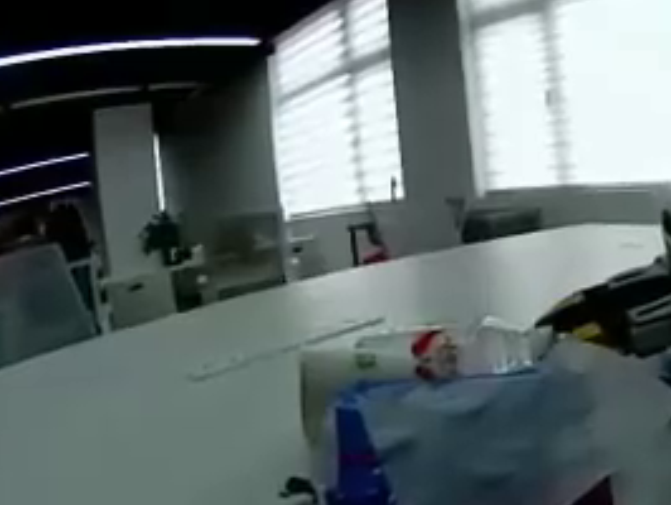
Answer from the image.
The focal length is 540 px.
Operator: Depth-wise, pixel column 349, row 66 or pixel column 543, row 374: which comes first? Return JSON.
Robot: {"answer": "pixel column 543, row 374"}
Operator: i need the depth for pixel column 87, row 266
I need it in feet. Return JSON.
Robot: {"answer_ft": 8.6}
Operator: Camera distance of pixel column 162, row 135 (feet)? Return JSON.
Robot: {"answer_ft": 22.1}
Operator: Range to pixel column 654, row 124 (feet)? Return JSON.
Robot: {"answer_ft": 7.4}
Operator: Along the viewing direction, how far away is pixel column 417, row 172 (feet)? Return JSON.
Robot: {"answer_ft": 12.1}
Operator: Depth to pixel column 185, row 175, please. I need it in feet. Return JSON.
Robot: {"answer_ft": 21.2}
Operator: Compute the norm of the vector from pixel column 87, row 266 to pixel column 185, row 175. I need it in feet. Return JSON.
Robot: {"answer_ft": 13.2}
